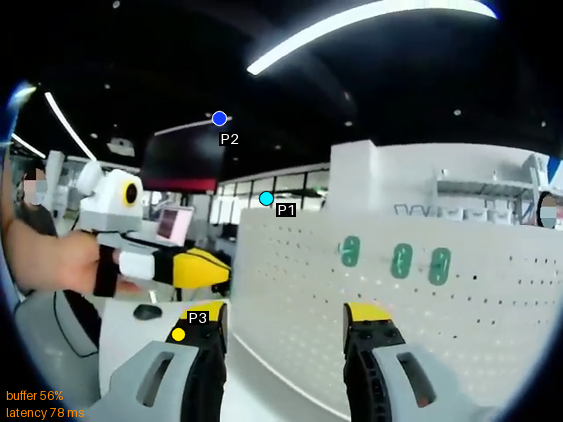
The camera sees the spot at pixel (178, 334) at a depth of 0.06 m.
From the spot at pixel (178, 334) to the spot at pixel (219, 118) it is 0.84 m.
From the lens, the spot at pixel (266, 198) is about 4.90 m away.
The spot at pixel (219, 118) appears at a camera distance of 0.70 m.
